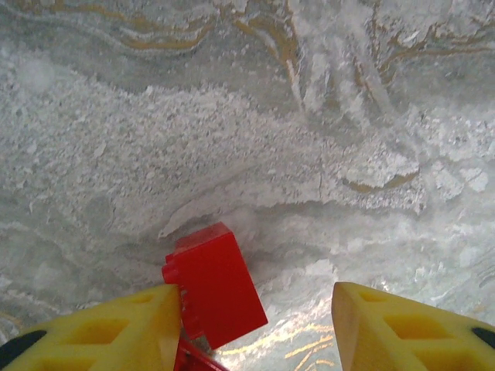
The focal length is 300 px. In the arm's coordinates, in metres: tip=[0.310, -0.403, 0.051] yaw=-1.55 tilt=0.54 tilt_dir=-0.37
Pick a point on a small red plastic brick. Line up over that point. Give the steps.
Small red plastic brick: at (213, 282)
Going straight down, the gripper lands at: (254, 298)
Error right in the picture ≈ -0.013 m
Error up in the picture ≈ 0.005 m
Picture right, in the arm's axes = (cos(yaw), sin(yaw)) = (cos(-1.55), sin(-1.55)) = (0.021, -1.000)
Picture up, in the arm's axes = (-sin(yaw), cos(yaw)) = (1.000, 0.021)
Move = error right × picture right + error up × picture up = -0.013 × (0.021, -1.000) + 0.005 × (1.000, 0.021) = (0.005, 0.013) m
Goal = tip + move = (0.310, -0.403) + (0.005, 0.013) = (0.315, -0.390) m
Length of the move = √(0.005² + 0.013²) = 0.014 m
Lined up to begin with (within 0.02 m)? 0.014 < 0.02, so yes
